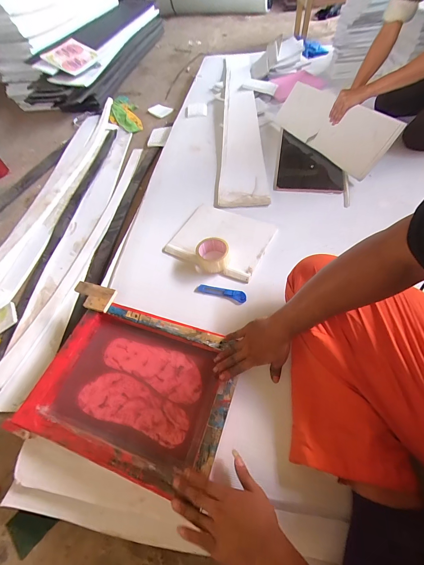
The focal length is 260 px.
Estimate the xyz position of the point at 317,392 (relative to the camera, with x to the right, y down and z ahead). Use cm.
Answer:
(19.6, 20.5, 49.0)

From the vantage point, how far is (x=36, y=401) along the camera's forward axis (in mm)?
550

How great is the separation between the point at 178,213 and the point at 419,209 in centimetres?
82.6

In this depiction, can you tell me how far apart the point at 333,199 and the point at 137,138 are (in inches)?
37.97

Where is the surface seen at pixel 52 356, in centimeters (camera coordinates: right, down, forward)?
(-42.9, 19.8, 70.7)

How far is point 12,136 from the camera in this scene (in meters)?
1.48

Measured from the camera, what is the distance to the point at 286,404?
58.9 cm

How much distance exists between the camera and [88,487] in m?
0.50

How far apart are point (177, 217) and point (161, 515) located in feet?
2.82

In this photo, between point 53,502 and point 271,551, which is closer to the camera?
point 271,551

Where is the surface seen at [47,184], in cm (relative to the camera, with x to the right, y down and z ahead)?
(-67.5, -40.3, 108.3)

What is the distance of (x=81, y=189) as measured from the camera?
43.85 inches

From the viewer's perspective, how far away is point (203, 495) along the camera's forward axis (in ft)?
1.45

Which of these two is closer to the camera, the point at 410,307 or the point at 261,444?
the point at 410,307

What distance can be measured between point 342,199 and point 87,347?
34.06 inches

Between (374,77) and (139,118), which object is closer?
(374,77)

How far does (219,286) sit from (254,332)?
0.22 meters

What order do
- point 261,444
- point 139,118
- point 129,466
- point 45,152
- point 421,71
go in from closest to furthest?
point 129,466
point 261,444
point 421,71
point 45,152
point 139,118

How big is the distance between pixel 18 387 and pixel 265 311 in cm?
65.9

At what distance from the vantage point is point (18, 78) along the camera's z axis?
1.33 meters

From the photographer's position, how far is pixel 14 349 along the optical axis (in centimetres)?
71.7

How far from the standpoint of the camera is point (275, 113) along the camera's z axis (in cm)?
121.4

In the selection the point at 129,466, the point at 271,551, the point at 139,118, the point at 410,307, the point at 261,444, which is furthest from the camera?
the point at 139,118
